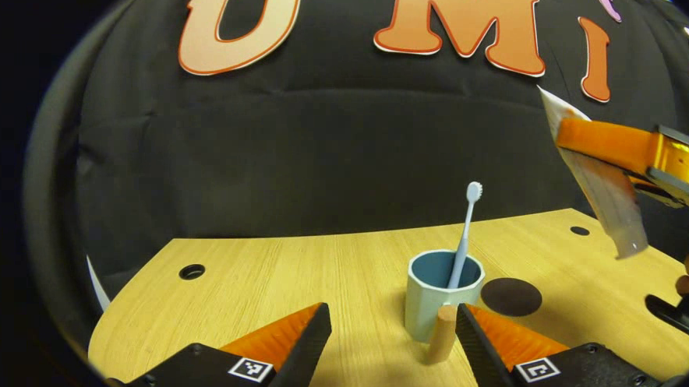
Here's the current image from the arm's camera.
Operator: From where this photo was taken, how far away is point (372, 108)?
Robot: Along the camera's viewing axis, point (372, 108) is 42.5 cm out.
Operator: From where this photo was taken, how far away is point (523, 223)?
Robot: Along the camera's viewing axis, point (523, 223) is 50.5 cm out.
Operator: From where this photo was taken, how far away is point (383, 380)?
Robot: Along the camera's viewing axis, point (383, 380) is 19.1 cm out.
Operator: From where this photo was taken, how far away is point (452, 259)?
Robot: Along the camera's viewing axis, point (452, 259) is 26.2 cm out.
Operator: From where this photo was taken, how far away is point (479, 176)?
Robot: Along the camera's viewing axis, point (479, 176) is 47.8 cm out.
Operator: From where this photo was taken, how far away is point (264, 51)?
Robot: Along the camera's viewing axis, point (264, 51) is 37.8 cm out.
